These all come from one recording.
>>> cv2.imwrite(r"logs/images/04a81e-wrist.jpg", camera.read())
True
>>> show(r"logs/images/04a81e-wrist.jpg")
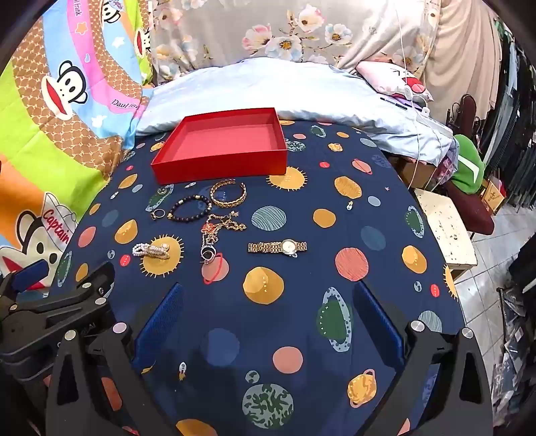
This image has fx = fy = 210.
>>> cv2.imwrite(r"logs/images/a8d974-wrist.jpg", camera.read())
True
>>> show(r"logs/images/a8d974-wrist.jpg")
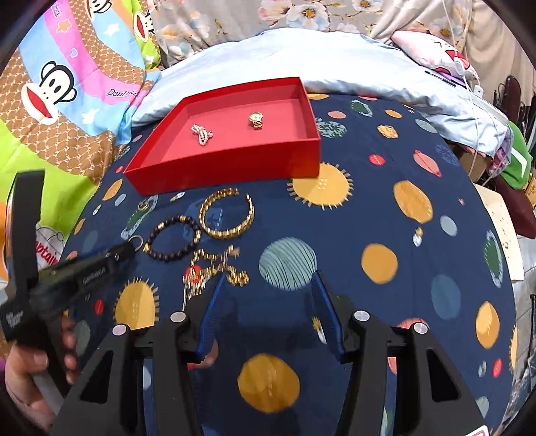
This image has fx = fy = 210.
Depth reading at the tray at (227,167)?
214 mm

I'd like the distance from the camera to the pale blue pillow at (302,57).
478 mm

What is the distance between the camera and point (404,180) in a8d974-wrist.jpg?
207 mm

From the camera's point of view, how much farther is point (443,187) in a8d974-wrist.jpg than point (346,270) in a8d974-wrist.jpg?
31 mm

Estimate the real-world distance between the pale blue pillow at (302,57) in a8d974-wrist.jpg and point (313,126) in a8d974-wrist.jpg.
489 mm

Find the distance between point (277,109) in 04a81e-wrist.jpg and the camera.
509 mm

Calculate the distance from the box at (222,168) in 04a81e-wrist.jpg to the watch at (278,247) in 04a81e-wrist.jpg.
173 mm

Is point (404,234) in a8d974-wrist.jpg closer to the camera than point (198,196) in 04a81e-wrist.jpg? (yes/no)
yes

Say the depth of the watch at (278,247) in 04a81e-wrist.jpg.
267 mm

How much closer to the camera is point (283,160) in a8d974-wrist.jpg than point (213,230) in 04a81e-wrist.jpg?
84 mm

